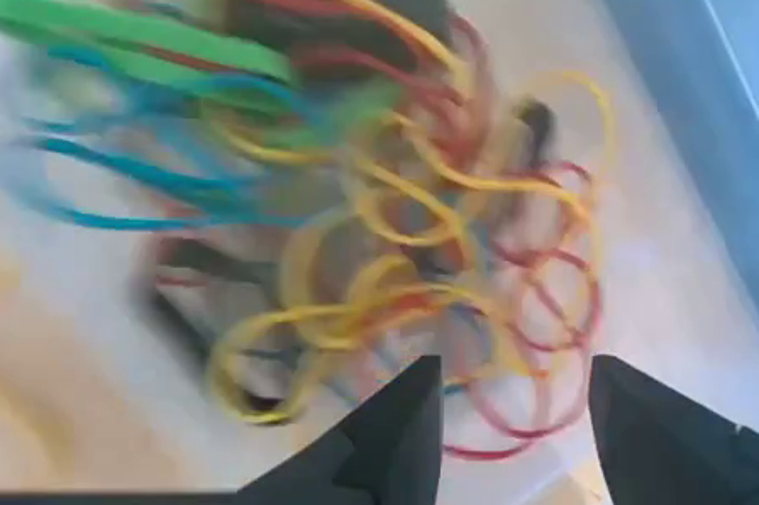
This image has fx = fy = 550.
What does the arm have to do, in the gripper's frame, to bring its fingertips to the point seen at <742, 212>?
Right 10.1cm; up 1.1cm; forward 11.4cm.
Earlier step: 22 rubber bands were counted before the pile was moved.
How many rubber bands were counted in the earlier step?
In the earlier step, 22 rubber bands were counted.
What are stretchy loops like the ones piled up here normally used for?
They are normally used to hold things together in a bundle.
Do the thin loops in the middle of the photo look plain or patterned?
They look plain, each in a single solid colour with no pattern.
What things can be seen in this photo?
There is a tangled pile of colourful rubber bands on a pale surface, a blue edge at the right, and two dark gripper fingers.
